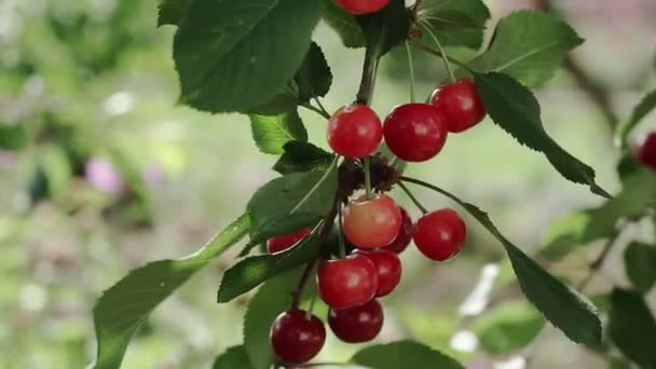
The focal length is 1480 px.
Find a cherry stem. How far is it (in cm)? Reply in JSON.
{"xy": [440, 51], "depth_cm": 46.8}
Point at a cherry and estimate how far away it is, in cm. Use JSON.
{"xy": [415, 132], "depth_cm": 44.6}
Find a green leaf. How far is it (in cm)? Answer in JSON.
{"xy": [541, 285], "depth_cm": 46.1}
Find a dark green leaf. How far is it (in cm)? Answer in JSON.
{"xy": [529, 124], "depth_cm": 44.7}
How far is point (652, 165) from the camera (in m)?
0.641
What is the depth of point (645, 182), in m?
0.629
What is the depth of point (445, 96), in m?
0.462
